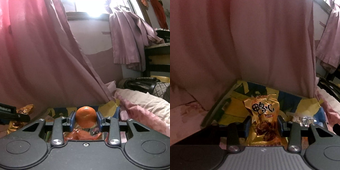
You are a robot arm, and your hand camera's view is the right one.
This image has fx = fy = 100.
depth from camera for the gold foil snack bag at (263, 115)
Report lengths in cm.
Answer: It's 14.3 centimeters away.
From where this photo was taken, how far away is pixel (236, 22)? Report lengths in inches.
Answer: Roughly 10.1 inches.
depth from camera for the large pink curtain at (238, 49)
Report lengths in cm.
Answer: Roughly 31.2 centimeters from the viewpoint.
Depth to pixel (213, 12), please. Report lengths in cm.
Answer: 25.7 centimeters, roughly.
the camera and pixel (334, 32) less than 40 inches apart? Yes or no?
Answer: Yes
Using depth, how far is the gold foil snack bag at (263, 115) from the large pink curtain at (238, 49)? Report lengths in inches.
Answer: 9.4 inches or so.
